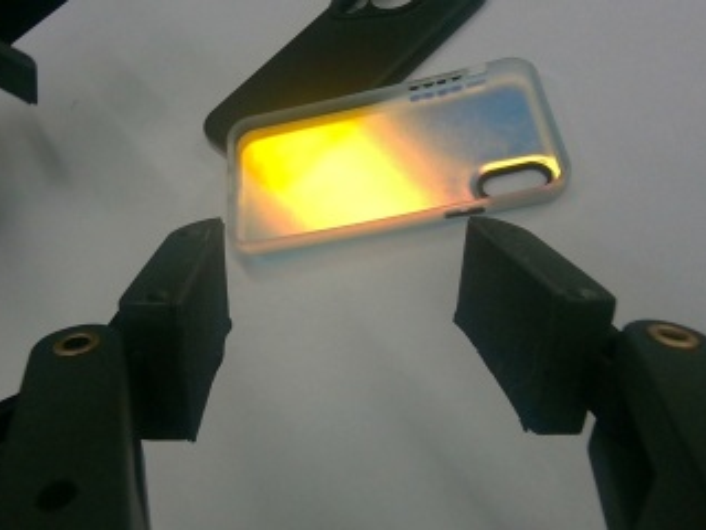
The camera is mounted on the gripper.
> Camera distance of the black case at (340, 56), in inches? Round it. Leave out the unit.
10
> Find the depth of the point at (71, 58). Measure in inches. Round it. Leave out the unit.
14
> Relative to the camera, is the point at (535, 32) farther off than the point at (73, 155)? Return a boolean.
false
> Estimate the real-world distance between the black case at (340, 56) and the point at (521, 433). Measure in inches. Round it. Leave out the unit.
8
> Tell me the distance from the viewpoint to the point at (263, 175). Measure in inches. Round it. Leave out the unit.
10
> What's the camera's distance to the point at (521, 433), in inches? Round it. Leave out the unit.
6
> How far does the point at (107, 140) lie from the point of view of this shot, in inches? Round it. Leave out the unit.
12
